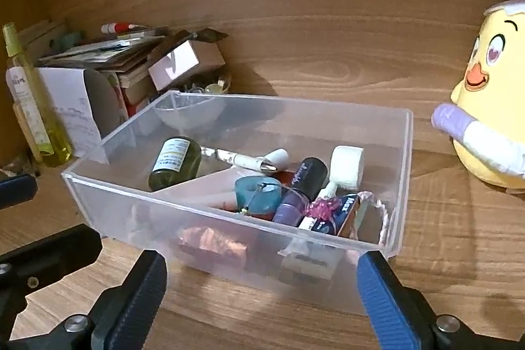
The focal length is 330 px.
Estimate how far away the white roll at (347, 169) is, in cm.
29.0
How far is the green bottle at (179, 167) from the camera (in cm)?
30.0
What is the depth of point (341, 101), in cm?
41.6
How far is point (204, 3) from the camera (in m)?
0.400
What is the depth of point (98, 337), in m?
0.068
